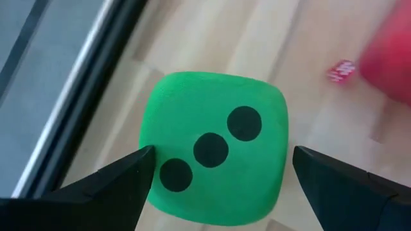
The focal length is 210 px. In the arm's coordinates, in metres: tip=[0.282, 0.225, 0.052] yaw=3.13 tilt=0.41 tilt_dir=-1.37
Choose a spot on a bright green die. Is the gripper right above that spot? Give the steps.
Bright green die: pixel (215, 149)
Spot straight below the gripper: (226, 153)
Offset right in the picture ≈ -0.006 m
Offset up in the picture ≈ 0.002 m
Picture right, in the arm's axes = (cos(yaw), sin(yaw)) = (cos(3.13), sin(3.13)) = (-1.000, 0.012)
Picture up, in the arm's axes = (-sin(yaw), cos(yaw)) = (-0.012, -1.000)
Move = offset right × picture right + offset up × picture up = -0.006 × (-1.000, 0.012) + 0.002 × (-0.012, -1.000) = (0.006, -0.002) m
Goal = tip + move = (0.282, 0.225) + (0.006, -0.002) = (0.288, 0.223) m
Distance to move = √(0.006² + (-0.002)²) = 0.006 m
Lined up (within 0.02 m)? 0.006 < 0.02, so yes
